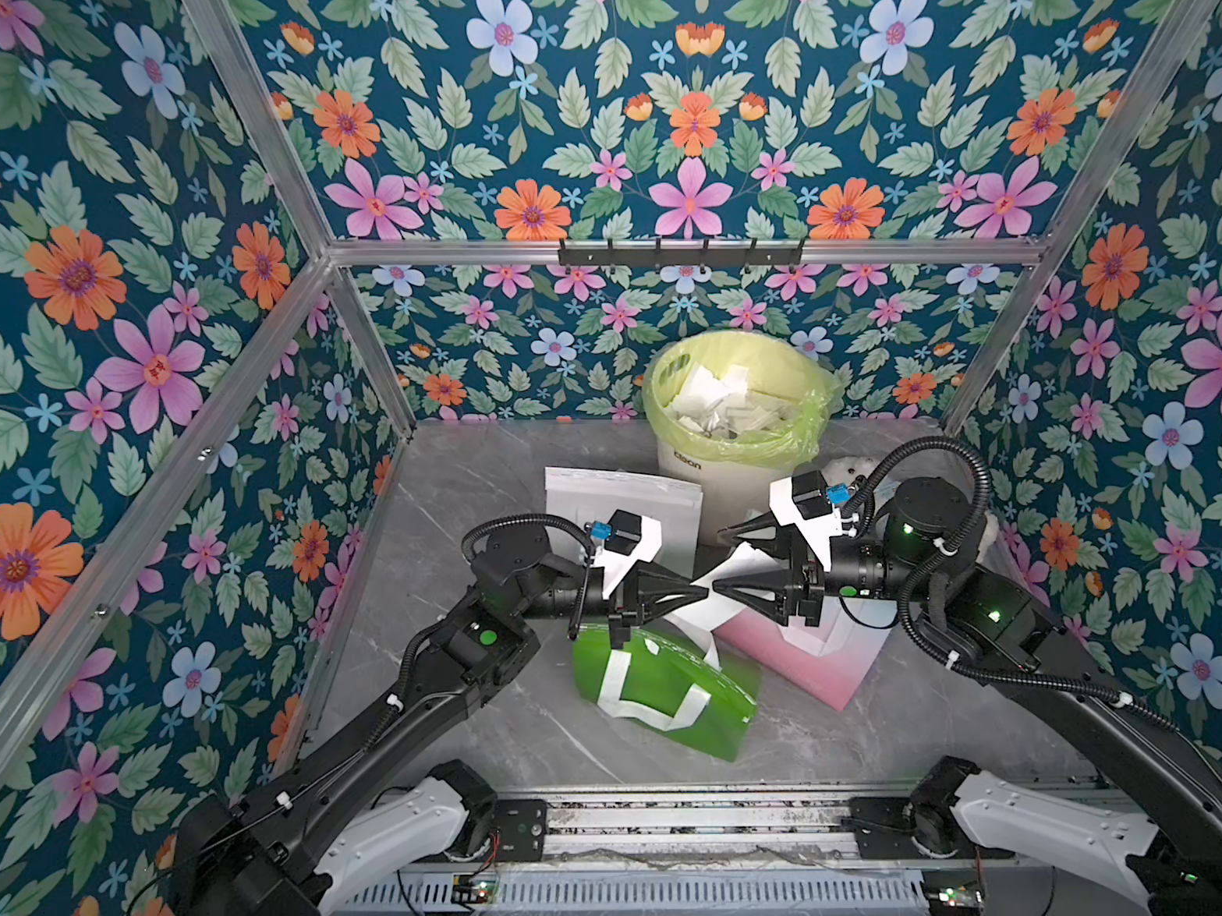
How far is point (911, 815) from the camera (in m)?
0.743
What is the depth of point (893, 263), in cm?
98.8
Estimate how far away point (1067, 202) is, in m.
0.890
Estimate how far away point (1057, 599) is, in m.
0.972
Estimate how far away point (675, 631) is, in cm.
75.1
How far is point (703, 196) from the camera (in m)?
0.890
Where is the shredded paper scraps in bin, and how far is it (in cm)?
(726, 404), 101.8 cm
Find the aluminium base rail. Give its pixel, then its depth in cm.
(664, 828), 76.3 cm
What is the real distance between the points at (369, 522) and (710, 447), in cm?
73.2
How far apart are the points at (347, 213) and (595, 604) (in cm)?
77.4
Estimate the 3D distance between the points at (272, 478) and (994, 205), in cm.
120.3
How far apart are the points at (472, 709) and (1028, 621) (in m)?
0.486
